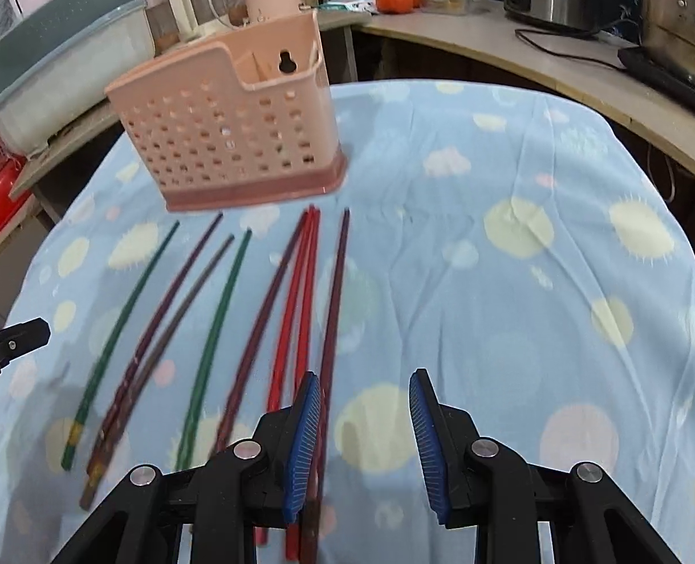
Q: If I'm looking through this camera, how far away is the cloth located at (x=533, y=283)? In inches, please. Use a full sentence.
A: The cloth located at (x=533, y=283) is at a depth of 7.8 in.
Q: Tell me the distance from the viewpoint to the red chopsticks located at (x=307, y=300). In inches, please. Use a full sentence.
A: The camera is separated from the red chopsticks located at (x=307, y=300) by 8.9 in.
Q: Estimate how far from the lens the spot at pixel (x=603, y=142) is. In inches, please. Use a full sentence.
A: The picture puts the spot at pixel (x=603, y=142) at a depth of 10.7 in.
Q: How much further from the camera does the spot at pixel (x=570, y=101) appear to be than the spot at pixel (x=207, y=341)? In inches, please. Use a full sentence.
A: Subtracting the depth of the spot at pixel (x=207, y=341) from that of the spot at pixel (x=570, y=101) gives 4.4 in.
Q: Find the depth of the spot at pixel (x=297, y=323). In inches, please. Answer in a sentence.
A: The camera's distance to the spot at pixel (x=297, y=323) comes out to 8.6 in.
Q: Give me the depth of the spot at pixel (x=588, y=416). In inches, please. Use a full sentence.
A: In camera coordinates, the spot at pixel (x=588, y=416) has a depth of 5.7 in.
